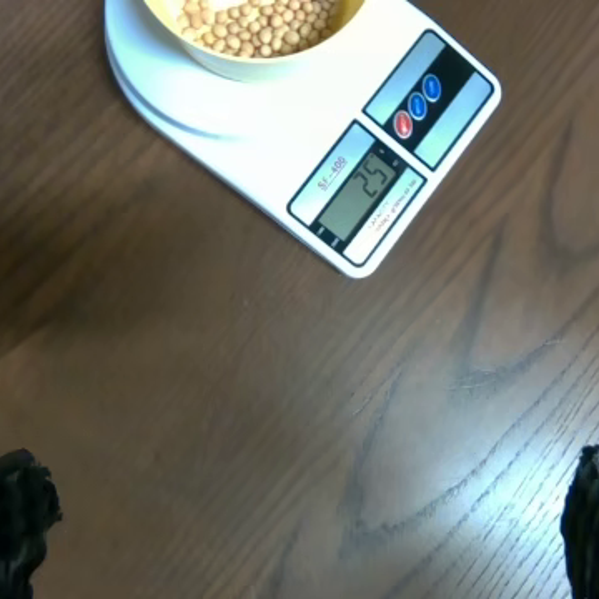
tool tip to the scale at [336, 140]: 25 centimetres
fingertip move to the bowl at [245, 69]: 3 centimetres to the left / 6 centimetres up / 21 centimetres forward
